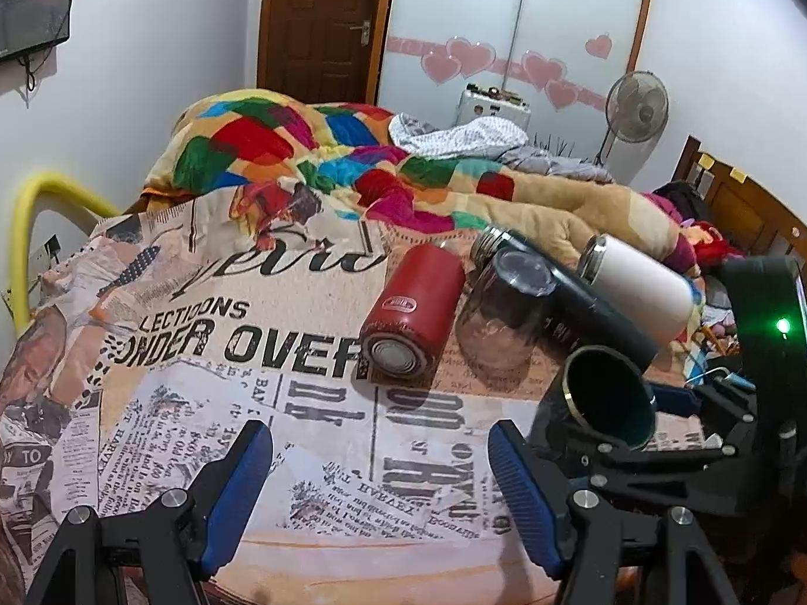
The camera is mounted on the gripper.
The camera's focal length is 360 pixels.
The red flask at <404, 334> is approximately 0.058 meters in width.
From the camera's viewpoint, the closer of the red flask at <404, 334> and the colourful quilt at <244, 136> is the red flask.
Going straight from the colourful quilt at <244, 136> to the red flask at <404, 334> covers 0.625 meters.
